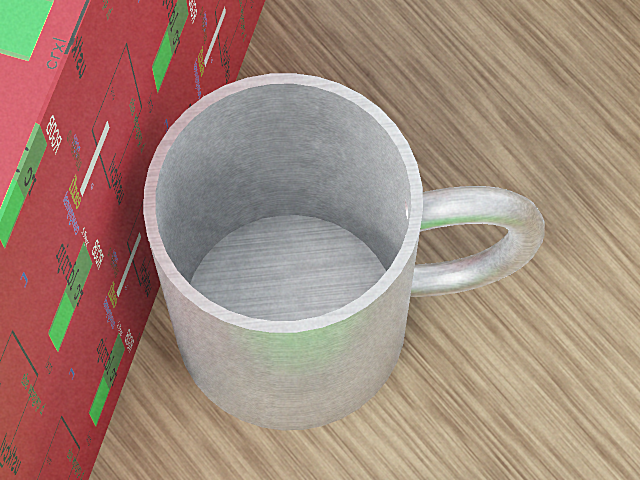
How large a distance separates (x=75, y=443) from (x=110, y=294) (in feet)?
0.15

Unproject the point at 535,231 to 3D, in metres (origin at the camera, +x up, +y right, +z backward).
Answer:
(0.002, 0.059, -0.460)

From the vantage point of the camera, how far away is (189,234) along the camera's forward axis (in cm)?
49.5

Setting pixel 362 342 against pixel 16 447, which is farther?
pixel 362 342

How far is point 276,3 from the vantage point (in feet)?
1.84

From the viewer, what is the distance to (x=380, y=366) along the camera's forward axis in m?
0.49

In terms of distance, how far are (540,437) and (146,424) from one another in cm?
11.9

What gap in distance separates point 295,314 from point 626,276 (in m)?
0.10

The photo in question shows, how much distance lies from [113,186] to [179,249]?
64 mm

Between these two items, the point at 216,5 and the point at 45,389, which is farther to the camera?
the point at 216,5

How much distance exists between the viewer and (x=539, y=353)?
1.699 ft

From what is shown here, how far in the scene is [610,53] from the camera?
1.817ft

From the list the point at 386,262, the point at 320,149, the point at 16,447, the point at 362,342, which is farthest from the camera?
the point at 386,262

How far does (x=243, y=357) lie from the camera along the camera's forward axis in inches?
17.48

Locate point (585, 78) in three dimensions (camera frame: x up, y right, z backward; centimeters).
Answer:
(5.3, 8.6, -55.1)

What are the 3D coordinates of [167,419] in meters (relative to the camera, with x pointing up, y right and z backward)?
(-0.054, -0.046, -0.511)

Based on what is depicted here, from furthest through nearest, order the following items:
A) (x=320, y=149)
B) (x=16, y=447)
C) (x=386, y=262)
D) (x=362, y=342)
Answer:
(x=386, y=262)
(x=320, y=149)
(x=362, y=342)
(x=16, y=447)

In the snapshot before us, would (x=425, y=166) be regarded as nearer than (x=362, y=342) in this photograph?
No

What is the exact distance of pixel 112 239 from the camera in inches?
17.50

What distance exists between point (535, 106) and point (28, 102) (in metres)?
0.23

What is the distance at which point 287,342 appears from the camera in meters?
0.43

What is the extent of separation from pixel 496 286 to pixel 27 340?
182 millimetres

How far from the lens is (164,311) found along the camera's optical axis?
0.52 meters
